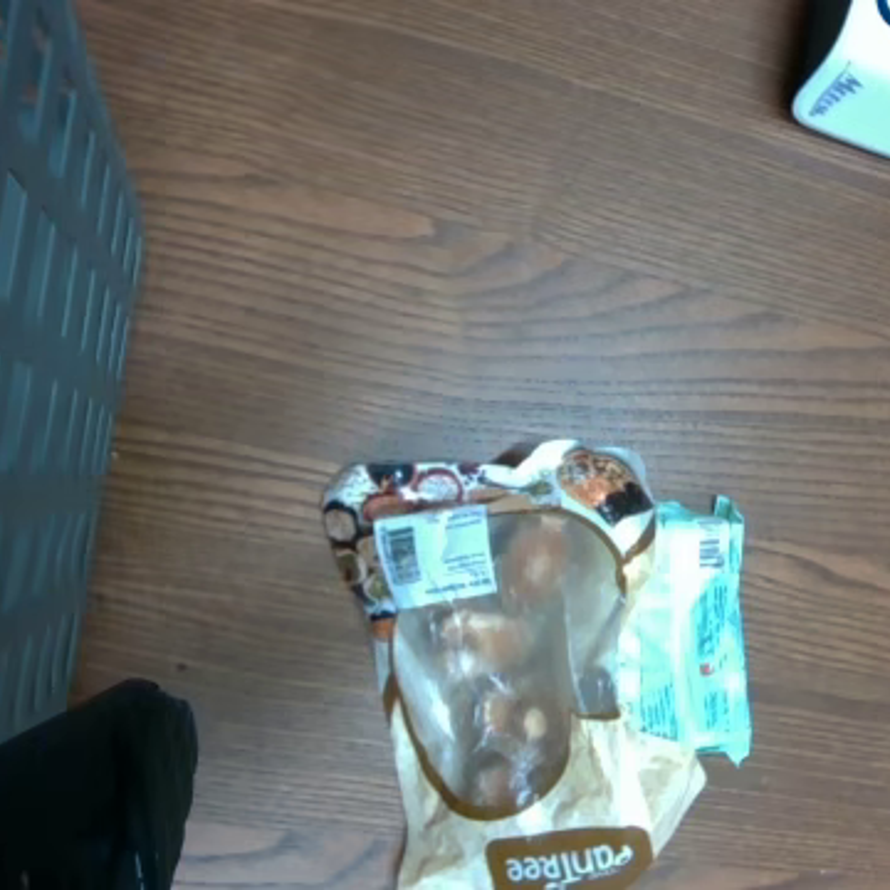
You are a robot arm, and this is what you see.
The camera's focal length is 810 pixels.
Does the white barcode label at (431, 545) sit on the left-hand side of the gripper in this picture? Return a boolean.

True

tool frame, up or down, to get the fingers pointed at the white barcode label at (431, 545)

Shift down.

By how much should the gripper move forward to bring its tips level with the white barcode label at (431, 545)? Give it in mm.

About 217 millimetres, forward only.

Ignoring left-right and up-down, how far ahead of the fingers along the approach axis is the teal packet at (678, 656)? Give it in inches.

Around 8.7 inches to go.

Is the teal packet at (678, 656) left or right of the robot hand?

It's right for the teal packet at (678, 656).

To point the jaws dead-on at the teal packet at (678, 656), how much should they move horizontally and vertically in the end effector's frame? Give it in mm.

You'd move 52 millimetres right and 179 millimetres down.

